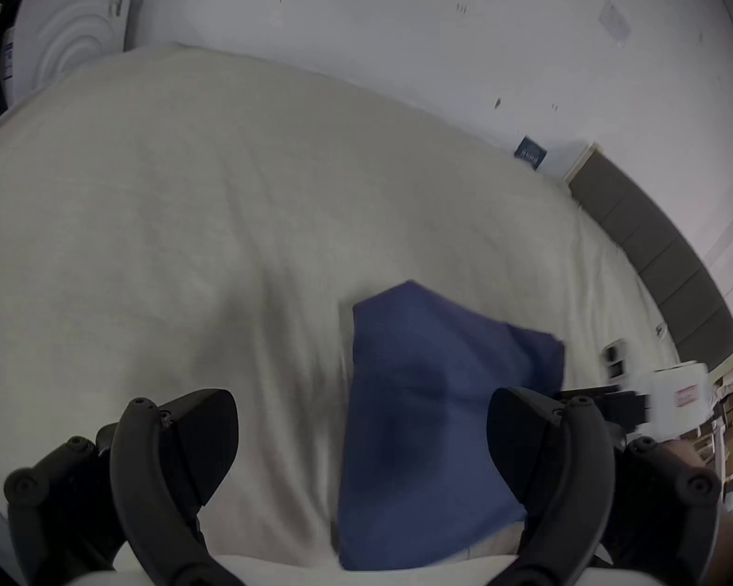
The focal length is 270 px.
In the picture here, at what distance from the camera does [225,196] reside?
0.205 meters

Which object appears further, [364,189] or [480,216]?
[480,216]

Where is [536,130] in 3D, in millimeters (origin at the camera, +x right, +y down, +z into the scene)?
(815, -749, 924)

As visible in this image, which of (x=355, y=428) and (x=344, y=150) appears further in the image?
(x=344, y=150)

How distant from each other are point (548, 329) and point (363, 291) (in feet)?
0.797

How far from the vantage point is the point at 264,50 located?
658mm

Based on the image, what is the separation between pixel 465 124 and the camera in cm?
93.8

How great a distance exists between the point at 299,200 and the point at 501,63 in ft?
3.680

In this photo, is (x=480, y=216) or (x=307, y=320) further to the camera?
(x=480, y=216)

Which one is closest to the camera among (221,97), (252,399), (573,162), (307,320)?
(252,399)

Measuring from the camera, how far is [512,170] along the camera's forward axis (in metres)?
0.716

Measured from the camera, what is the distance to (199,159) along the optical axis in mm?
218

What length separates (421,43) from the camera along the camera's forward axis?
0.667 meters

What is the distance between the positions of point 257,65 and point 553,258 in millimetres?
881

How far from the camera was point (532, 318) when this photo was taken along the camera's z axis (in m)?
0.277

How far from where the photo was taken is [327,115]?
0.397 metres

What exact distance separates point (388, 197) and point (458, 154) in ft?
1.233

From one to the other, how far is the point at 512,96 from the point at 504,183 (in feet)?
2.280

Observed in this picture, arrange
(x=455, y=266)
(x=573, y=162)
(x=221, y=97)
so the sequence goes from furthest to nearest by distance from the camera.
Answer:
(x=573, y=162), (x=221, y=97), (x=455, y=266)

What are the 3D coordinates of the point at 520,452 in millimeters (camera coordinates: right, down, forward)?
(49, 53, 68)

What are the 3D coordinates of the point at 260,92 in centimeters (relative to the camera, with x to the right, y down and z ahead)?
(-20.1, -37.1, 37.5)

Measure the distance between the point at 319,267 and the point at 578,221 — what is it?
0.937 metres

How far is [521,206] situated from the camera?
0.498 metres
